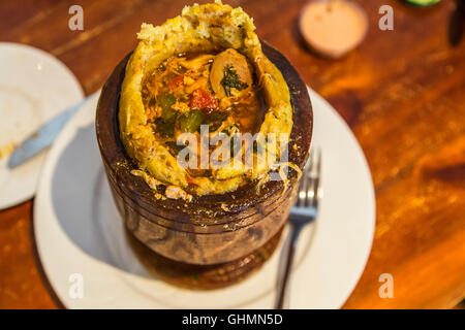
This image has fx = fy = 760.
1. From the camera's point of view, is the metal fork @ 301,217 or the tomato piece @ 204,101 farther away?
the metal fork
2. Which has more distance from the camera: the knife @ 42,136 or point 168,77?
the knife @ 42,136
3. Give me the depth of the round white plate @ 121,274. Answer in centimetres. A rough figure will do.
about 56cm
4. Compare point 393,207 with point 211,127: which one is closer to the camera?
point 211,127
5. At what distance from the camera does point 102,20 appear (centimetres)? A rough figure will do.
about 67cm
